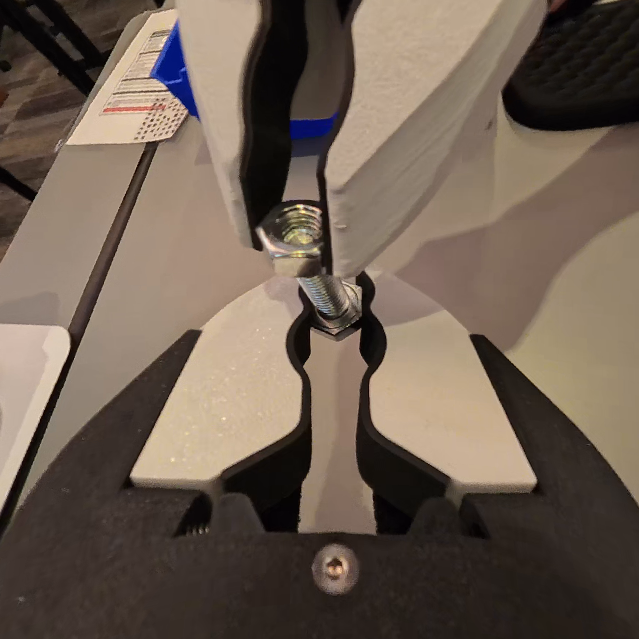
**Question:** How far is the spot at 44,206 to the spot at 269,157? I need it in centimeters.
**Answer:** About 56 cm apart.

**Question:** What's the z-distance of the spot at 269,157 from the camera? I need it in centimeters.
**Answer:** That's 8 cm.

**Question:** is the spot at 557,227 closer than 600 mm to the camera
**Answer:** yes

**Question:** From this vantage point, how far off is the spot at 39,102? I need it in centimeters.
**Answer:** 229 cm from the camera.

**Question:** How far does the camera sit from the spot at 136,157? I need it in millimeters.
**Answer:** About 485 mm.

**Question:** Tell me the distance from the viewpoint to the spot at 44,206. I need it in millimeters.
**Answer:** About 511 mm from the camera.

